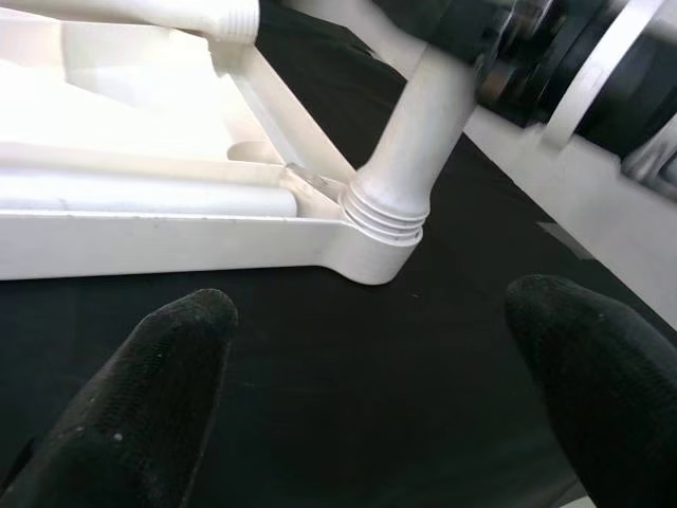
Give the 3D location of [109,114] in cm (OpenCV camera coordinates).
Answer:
(-12.9, -7.9, 24.0)

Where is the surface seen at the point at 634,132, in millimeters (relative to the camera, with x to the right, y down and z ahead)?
(110, -46, 161)

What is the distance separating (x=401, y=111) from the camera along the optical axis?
214mm

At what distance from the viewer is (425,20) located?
0.575 ft

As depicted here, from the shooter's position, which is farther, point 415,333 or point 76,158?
point 415,333

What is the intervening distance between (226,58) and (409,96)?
0.843 ft

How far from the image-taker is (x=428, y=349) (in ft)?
0.790

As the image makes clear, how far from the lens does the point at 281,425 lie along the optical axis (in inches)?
6.91

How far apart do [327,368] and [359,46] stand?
706mm

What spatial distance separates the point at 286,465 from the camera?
0.543 feet

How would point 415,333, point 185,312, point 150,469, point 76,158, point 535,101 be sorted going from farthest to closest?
point 415,333
point 76,158
point 535,101
point 185,312
point 150,469

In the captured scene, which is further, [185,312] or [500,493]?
[500,493]

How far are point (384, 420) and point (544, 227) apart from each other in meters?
0.334

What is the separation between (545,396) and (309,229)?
6.38 inches

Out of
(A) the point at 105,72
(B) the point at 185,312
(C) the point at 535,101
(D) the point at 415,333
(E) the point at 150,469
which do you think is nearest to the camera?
(E) the point at 150,469

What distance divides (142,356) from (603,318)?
7.7 cm

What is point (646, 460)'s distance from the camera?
0.061m

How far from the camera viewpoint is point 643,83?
6.04 inches

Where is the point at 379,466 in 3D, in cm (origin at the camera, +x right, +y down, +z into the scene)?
(1.6, 8.8, 18.0)

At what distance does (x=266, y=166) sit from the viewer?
251 mm

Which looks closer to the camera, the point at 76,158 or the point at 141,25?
the point at 76,158

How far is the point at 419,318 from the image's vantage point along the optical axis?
25.7 centimetres

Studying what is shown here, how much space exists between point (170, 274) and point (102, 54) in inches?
8.39
